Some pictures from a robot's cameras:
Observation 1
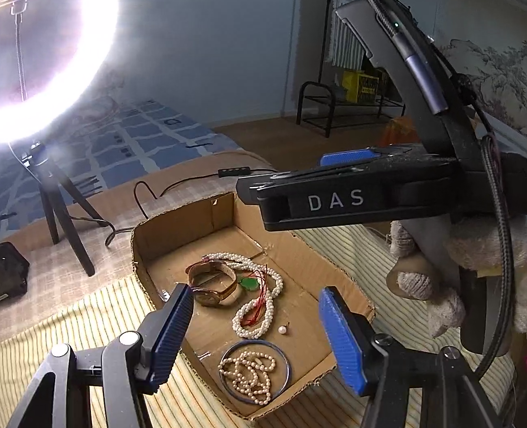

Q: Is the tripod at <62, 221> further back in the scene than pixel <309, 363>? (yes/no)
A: Yes
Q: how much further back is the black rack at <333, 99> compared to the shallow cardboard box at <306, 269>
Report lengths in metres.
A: 1.318 m
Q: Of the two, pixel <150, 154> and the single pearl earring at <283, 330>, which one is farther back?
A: Pixel <150, 154>
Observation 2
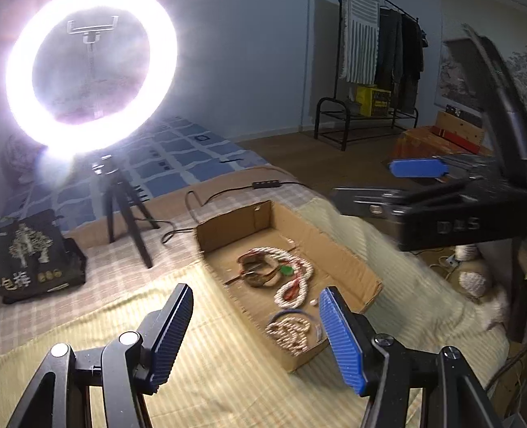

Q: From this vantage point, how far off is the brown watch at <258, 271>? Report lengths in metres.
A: 0.393 m
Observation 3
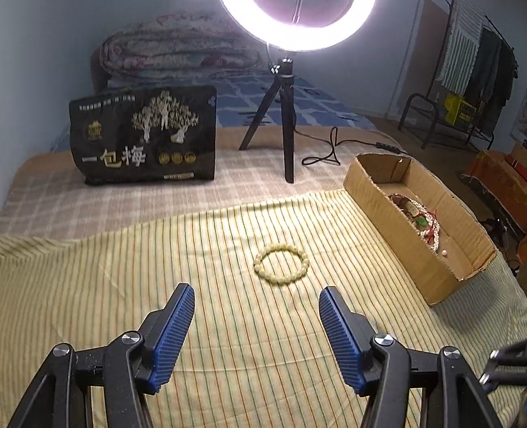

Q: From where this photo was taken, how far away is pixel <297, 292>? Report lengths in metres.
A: 0.261 m
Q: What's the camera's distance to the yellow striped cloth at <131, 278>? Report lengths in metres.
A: 0.240 m
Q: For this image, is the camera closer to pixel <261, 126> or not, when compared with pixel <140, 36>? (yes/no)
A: Yes
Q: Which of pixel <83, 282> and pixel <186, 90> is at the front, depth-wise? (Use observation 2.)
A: Pixel <83, 282>
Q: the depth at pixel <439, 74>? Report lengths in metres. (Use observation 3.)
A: 1.360 m
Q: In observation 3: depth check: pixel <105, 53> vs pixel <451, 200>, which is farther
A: Pixel <105, 53>
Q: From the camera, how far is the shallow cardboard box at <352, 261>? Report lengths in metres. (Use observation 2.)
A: 0.351 m
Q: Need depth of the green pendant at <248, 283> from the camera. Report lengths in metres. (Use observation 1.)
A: 0.304 m
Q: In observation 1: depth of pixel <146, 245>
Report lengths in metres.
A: 0.308 m
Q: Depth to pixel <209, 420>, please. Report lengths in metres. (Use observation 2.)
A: 0.205 m
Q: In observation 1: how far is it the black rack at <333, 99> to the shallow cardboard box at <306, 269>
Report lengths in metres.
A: 1.653 m
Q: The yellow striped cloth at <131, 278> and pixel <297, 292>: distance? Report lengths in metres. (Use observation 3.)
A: 0.181 m
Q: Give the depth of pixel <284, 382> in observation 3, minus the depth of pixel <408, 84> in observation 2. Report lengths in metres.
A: -1.761 m
